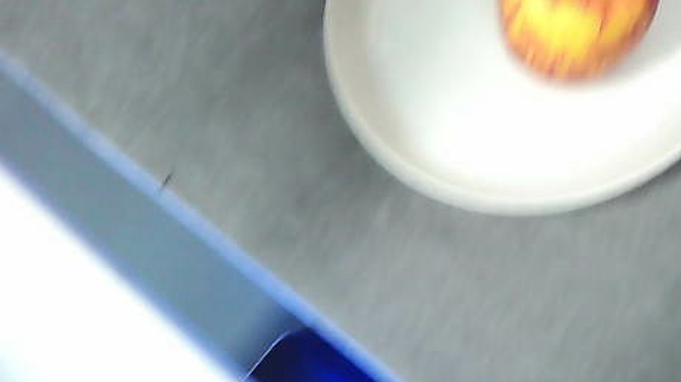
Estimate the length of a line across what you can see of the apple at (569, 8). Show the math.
Physical span ≈ 6.3 cm
Edges: (499, 8), (656, 8)
Apparent span = 656 − 499 = 157 px
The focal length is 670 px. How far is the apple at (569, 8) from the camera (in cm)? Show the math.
Distance = focal length × physical span ÷ apparent span = 670 × 6.3 ÷ 157 = 26.9 cm
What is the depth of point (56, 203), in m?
0.37
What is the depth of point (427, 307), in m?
0.32
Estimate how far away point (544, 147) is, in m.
0.32
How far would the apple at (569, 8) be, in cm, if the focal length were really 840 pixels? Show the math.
Distance = focal length × physical span ÷ apparent span = 840 × 6.3 ÷ 157 = 33.7 cm
